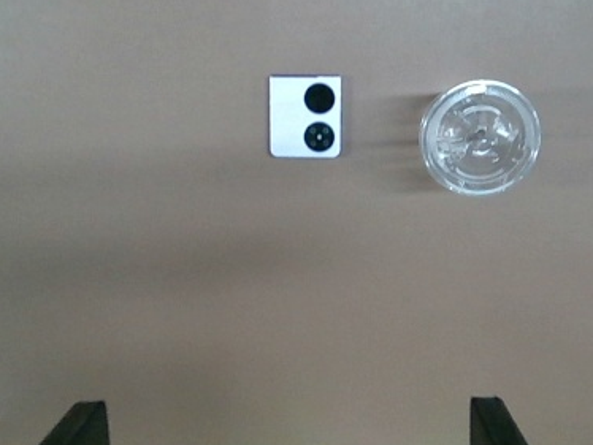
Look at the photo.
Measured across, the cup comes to 10 centimeters.
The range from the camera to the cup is 52 centimeters.
